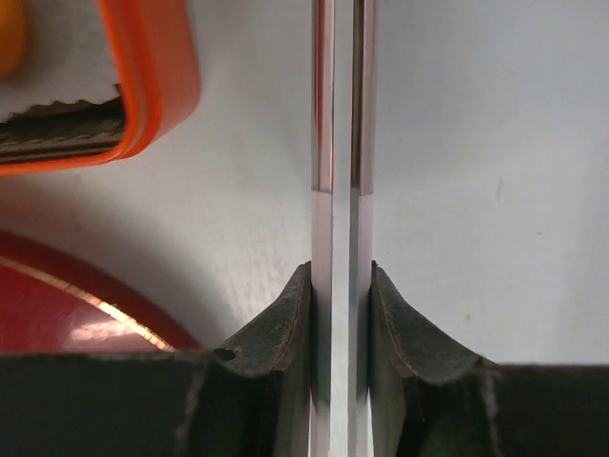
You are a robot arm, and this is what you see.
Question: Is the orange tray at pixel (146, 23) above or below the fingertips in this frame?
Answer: above

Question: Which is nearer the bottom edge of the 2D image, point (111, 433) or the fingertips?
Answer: point (111, 433)

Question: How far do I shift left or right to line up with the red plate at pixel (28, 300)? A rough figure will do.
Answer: left 5 in

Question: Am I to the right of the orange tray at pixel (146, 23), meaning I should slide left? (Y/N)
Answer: Y

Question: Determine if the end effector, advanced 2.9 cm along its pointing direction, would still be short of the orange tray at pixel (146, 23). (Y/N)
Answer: N

